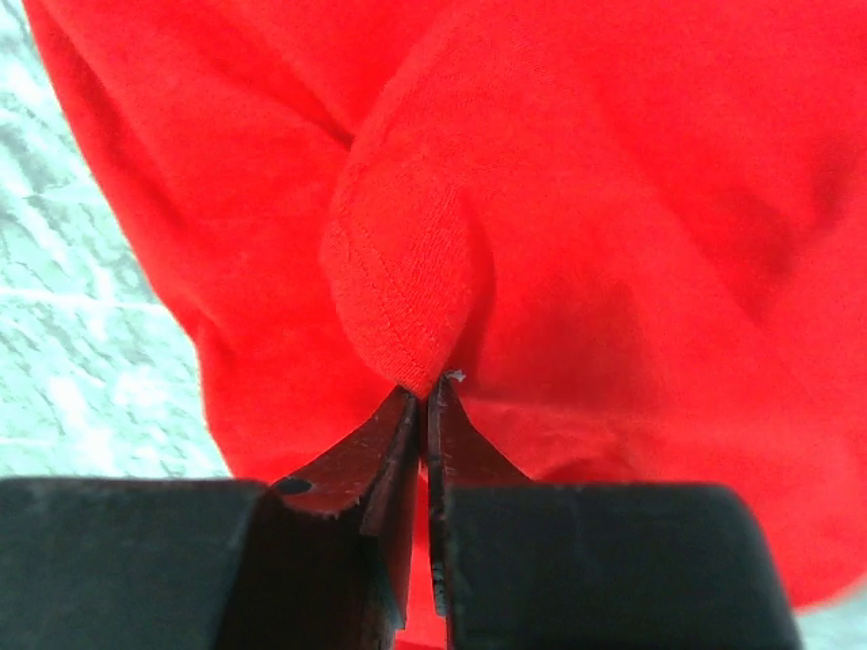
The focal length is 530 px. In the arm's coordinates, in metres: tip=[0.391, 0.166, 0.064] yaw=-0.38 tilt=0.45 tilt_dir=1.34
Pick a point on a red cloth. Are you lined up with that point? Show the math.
Red cloth: at (588, 206)
Spot straight below the gripper: (429, 367)
Gap right in the picture ≈ 0.046 m
Gap up in the picture ≈ 0.043 m
Picture right, in the arm's axes = (cos(yaw), sin(yaw)) = (cos(-0.38), sin(-0.38)) = (0.929, -0.371)
Picture up, in the arm's axes = (-sin(yaw), cos(yaw)) = (0.371, 0.929)
Move = gap right × picture right + gap up × picture up = 0.046 × (0.929, -0.371) + 0.043 × (0.371, 0.929) = (0.059, 0.023) m
New position = tip + move = (0.391, 0.166) + (0.059, 0.023) = (0.450, 0.189) m
Length of the move = √(0.059² + 0.023²) = 0.063 m
Lined up (within 0.02 m)? 0.063 ≥ 0.02, so no
